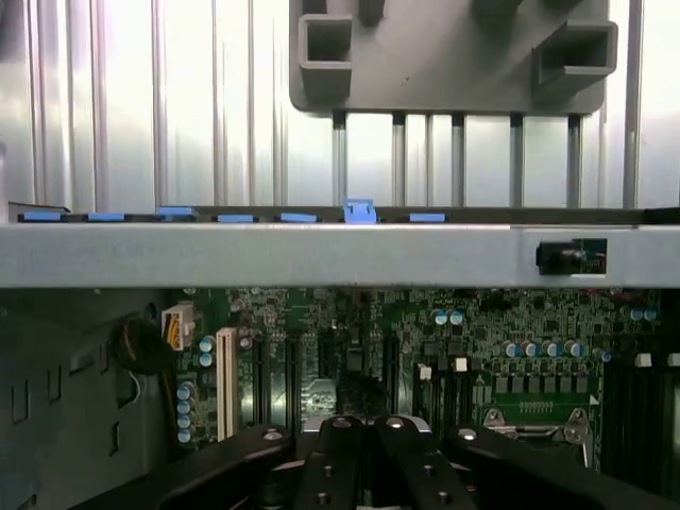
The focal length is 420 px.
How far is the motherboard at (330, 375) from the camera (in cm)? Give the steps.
Real size ≈ 27.3 cm
Opposite edges: (178, 373), (604, 379)
Size in pixels = √((604 - 178)² + (379 - 373)²) = 426 px
Distance = focal length × real size / size in pixels = 420 × 27.3 / 426 = 26.9 cm
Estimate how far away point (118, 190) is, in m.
0.27
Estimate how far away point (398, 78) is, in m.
0.27
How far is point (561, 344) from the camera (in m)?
0.27
